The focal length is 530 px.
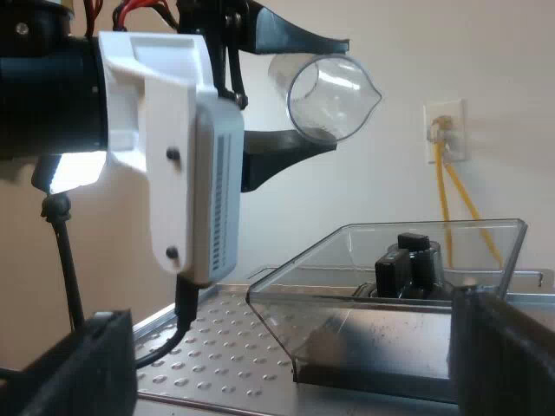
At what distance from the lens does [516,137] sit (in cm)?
102.5

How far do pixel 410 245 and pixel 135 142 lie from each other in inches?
8.87

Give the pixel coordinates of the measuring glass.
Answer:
[325,95]

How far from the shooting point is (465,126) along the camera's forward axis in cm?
106.5

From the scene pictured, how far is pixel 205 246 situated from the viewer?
231mm

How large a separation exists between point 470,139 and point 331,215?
0.348 m

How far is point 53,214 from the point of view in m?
1.085

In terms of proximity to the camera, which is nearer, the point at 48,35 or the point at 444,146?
the point at 48,35

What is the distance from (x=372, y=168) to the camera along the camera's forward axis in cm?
117.4

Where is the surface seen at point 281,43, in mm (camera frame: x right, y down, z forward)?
(-2, -93, 284)

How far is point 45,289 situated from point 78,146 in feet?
5.615

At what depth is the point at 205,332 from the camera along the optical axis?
439 millimetres

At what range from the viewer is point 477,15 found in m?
1.014

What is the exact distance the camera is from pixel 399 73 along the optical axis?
3.633 feet

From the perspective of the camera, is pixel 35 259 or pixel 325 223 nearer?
pixel 325 223

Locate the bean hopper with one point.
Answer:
(390, 277)

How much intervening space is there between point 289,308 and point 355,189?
0.909 meters

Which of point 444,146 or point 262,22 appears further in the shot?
point 444,146

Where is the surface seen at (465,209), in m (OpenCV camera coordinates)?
(0.371, -0.018, 1.097)
